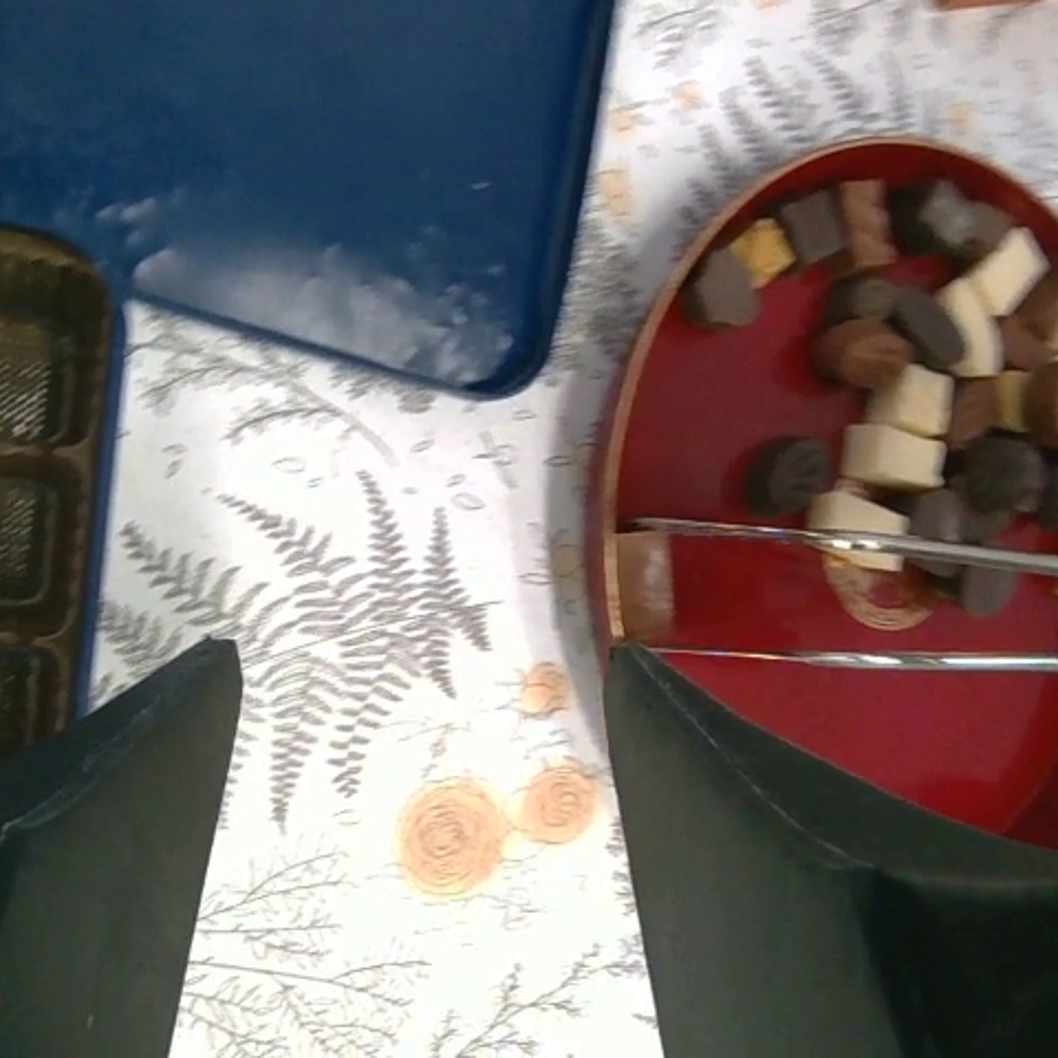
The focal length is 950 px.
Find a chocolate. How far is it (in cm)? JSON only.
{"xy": [785, 479], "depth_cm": 33.6}
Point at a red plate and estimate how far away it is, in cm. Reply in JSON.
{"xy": [999, 748], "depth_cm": 40.1}
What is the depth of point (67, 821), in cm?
8.0
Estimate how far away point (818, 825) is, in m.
0.08
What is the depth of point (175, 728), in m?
0.11
